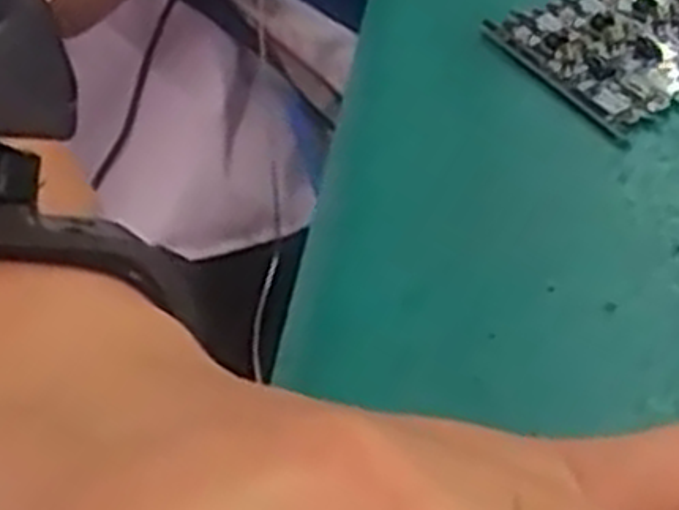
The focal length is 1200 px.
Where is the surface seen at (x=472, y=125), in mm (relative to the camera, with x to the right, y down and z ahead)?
(39, -38, 351)

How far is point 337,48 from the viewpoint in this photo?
2.543ft

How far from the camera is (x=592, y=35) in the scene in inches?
13.71

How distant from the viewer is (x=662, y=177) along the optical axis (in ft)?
0.96

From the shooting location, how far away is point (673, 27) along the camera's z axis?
343 mm

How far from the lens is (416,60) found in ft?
1.22

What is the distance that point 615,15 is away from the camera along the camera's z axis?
1.151ft

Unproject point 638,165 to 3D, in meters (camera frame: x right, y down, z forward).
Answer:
(0.077, -0.023, 0.301)

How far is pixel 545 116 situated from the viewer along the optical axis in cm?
33.3

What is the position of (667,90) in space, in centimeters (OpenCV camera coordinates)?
(9.0, -4.5, 32.2)

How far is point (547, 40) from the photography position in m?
0.35

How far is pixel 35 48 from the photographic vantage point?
18.3 cm
